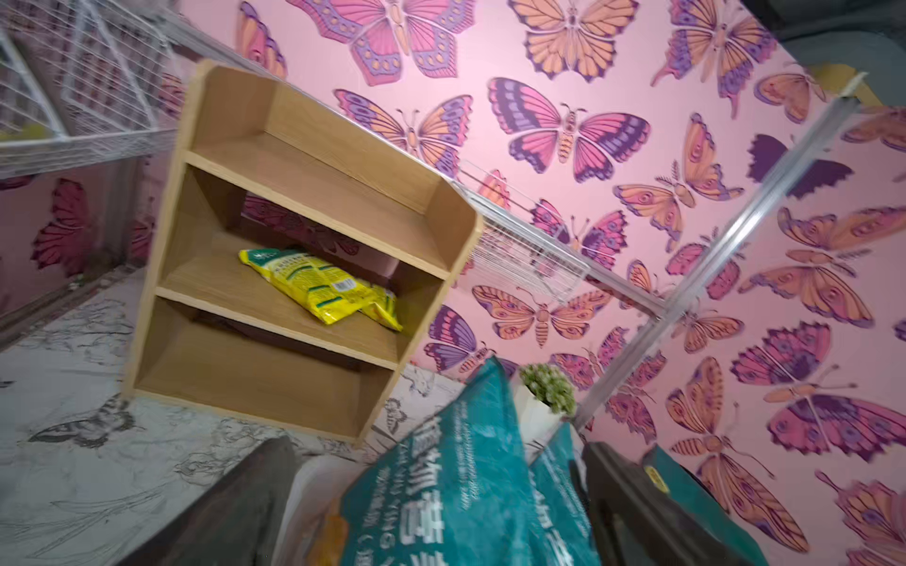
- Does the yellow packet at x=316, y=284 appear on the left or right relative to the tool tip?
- Left
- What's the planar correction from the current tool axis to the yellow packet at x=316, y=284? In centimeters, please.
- Left by 16.9 centimeters, then down by 11.7 centimeters
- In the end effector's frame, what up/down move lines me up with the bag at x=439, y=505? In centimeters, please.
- Down by 14.2 centimeters
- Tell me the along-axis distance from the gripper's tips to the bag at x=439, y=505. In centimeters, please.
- 6.7 centimeters
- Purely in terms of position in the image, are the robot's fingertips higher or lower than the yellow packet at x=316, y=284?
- Lower
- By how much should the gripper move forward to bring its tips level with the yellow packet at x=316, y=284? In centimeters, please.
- 32.7 centimeters
